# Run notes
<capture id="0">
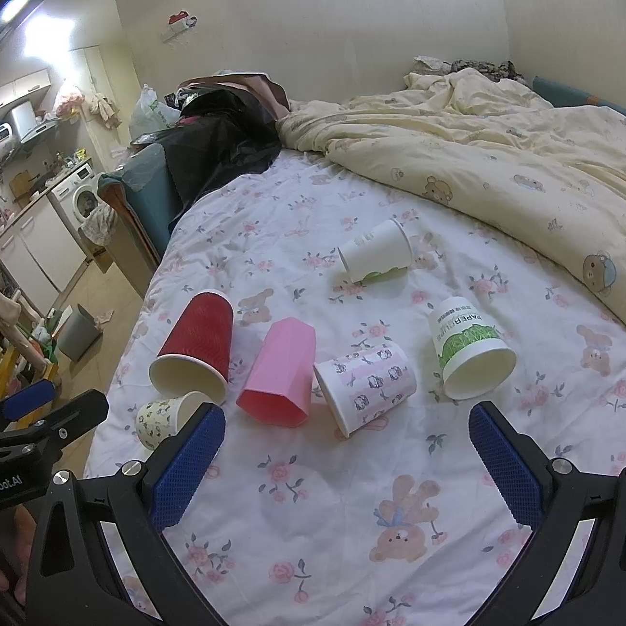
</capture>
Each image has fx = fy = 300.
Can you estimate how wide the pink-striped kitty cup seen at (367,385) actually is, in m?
Roughly 0.071 meters.
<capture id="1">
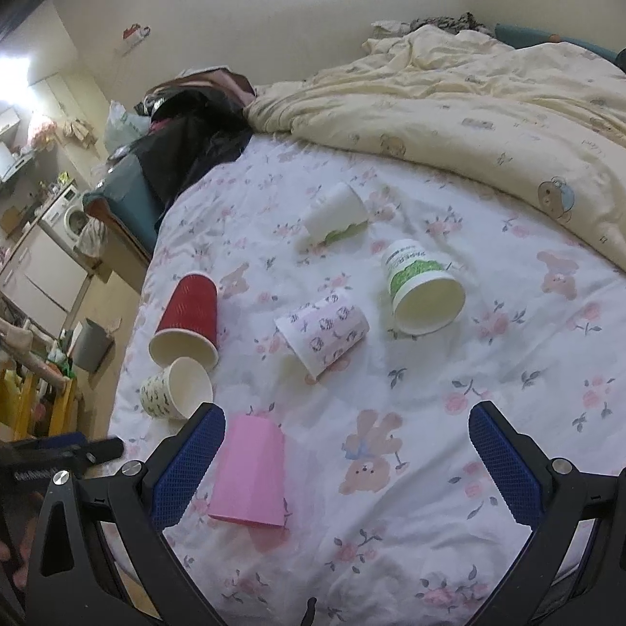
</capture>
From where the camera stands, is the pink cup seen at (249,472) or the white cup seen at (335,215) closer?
That would be the pink cup.
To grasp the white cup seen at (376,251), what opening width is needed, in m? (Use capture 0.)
About 0.055 meters.
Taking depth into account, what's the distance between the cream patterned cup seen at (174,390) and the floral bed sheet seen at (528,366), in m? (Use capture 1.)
Close to 0.343 meters.
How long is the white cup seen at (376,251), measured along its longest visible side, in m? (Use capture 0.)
I make the white cup seen at (376,251) about 0.085 meters.
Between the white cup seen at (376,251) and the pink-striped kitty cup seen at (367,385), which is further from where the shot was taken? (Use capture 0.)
The white cup, by depth.
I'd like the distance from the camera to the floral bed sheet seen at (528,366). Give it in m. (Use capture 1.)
The camera is 0.230 meters from the floral bed sheet seen at (528,366).
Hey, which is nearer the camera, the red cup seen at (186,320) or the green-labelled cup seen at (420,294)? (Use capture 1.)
The green-labelled cup is closest.
